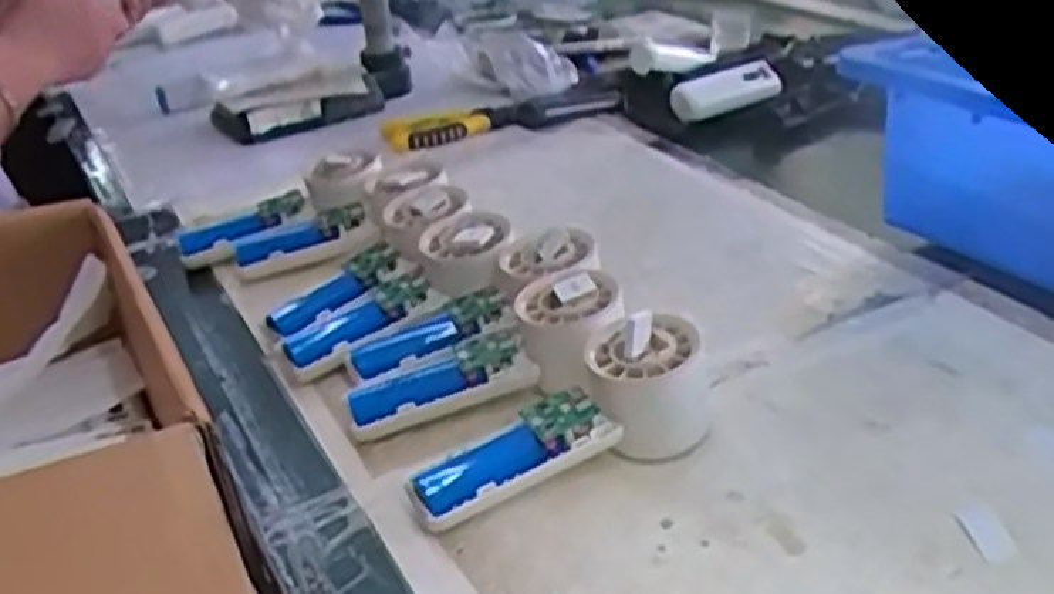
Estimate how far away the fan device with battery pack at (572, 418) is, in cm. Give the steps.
Edge pixels: (409, 478), (706, 383)
True span across the line of sight ≈ 15.1 cm
Span in the image = √((706 - 409)² + (478 - 383)²) = 312 px
Focal length ≈ 1070 px
Depth = focal length × true span / span in the image = 1070 × 15.1 / 312 = 51.8 cm
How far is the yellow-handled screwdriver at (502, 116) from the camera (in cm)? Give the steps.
Edge pixels: (383, 138), (621, 98)
True span across the line of sight ≈ 21.7 cm
Span in the image = √((621 - 383)² + (138 - 98)²) = 241 px
Depth = focal length × true span / span in the image = 1070 × 21.7 / 241 = 96.3 cm
